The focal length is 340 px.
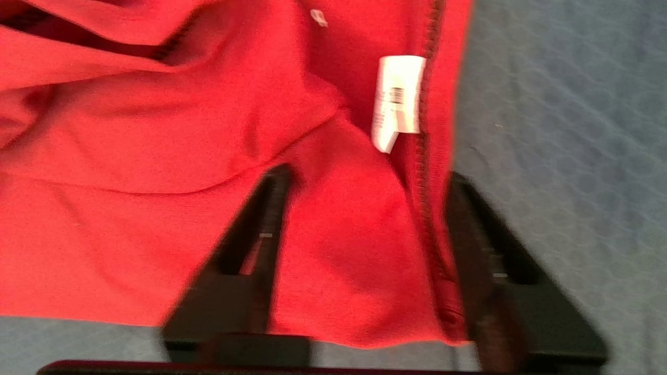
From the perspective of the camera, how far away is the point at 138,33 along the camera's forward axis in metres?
0.109

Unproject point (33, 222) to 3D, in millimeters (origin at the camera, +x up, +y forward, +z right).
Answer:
(-16, 158, -145)

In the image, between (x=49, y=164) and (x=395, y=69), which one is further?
(x=49, y=164)

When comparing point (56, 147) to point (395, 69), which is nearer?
point (395, 69)

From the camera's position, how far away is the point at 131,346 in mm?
184

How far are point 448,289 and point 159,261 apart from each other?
0.412ft

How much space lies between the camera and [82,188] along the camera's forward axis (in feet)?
0.492

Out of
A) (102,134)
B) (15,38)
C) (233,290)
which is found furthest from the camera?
(102,134)

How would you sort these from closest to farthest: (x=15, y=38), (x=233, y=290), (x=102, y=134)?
(x=233, y=290) < (x=15, y=38) < (x=102, y=134)

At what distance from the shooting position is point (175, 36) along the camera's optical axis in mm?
112

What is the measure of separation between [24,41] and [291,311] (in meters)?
0.130

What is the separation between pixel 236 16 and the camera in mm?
112

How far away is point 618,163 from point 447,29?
0.072m

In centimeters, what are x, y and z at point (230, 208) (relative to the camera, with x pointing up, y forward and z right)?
(-0.8, 14.1, -4.5)

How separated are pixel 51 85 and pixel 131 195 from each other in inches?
2.13

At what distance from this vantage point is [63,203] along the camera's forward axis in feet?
0.503

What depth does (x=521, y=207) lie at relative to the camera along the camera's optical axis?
0.123m

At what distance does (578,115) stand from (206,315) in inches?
4.95

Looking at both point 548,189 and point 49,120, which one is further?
point 49,120

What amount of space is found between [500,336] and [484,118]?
7.4 centimetres

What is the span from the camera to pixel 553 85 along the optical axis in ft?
0.361

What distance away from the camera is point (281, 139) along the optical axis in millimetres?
122

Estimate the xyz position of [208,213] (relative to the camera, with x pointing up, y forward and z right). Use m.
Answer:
(-0.011, 0.143, -0.055)
